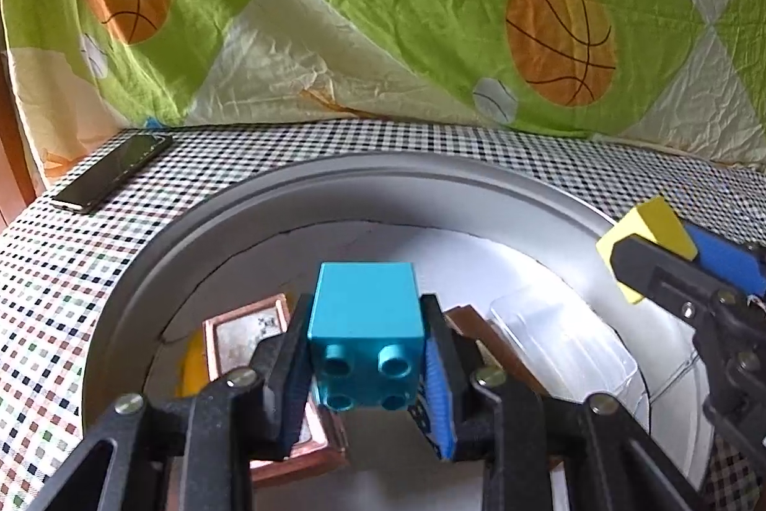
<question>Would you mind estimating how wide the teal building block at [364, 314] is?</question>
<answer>32 mm</answer>
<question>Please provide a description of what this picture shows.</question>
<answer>A black gripper holds a teal building block above a metal container with several items in it, while a second gripper holding a yellow block is visible at the right.</answer>
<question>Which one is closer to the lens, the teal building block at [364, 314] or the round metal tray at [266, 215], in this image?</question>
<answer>the teal building block</answer>
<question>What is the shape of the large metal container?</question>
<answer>The large metal container is round.</answer>
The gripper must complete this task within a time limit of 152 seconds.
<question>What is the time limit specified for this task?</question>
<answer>The specified time limit is 152 seconds.</answer>
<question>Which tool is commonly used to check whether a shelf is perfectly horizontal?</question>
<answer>A spirit level.</answer>
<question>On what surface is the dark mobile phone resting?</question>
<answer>On the checkered cloth.</answer>
